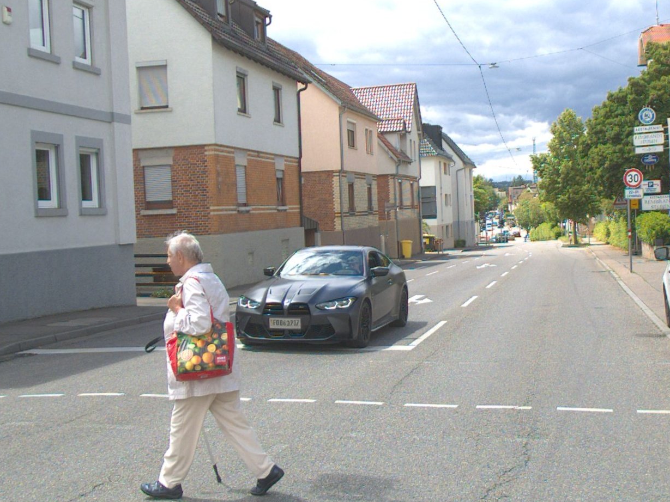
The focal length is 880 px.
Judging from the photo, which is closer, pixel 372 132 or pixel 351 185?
pixel 351 185

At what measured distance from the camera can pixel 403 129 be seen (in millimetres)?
57121

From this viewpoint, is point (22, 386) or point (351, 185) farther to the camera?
point (351, 185)

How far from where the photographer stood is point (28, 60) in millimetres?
18006

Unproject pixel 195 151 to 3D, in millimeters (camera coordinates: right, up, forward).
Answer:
(-4297, 2947, 27554)

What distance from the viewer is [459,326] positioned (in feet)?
49.8

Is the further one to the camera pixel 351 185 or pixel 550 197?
pixel 550 197

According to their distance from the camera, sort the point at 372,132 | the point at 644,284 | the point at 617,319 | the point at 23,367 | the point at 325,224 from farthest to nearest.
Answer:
1. the point at 372,132
2. the point at 325,224
3. the point at 644,284
4. the point at 617,319
5. the point at 23,367

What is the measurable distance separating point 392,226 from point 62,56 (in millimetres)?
37157

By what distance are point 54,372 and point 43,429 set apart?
4290 millimetres

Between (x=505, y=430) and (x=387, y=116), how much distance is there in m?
53.7

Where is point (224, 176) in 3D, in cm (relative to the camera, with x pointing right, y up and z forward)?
(-346, 226, 2802)

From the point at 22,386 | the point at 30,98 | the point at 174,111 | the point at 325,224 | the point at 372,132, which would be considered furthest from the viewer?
the point at 372,132

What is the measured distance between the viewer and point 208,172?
2743 centimetres

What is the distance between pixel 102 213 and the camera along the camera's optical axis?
67.2 ft

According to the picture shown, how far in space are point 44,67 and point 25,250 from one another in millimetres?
3698

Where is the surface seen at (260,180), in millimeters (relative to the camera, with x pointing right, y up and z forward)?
(-2601, 2367, 31196)

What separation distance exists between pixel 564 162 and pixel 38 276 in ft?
199

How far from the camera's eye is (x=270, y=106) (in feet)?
106

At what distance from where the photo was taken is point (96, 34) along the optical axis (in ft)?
67.5

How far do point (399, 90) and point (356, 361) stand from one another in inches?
2013

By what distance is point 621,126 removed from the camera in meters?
43.5

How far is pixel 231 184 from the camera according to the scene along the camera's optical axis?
93.5 ft
